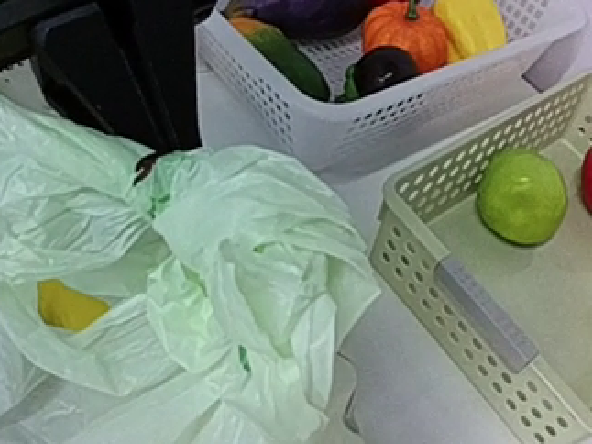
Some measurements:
Question: How far from the spot at pixel (233,248) is the spot at pixel (576,228)? Answer in inches.
Answer: 17.6 in

Question: Give the depth of the green basket at (484,320) relative to the camera. Answer in inches.
Answer: 13.9 in

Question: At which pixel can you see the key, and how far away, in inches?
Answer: not visible

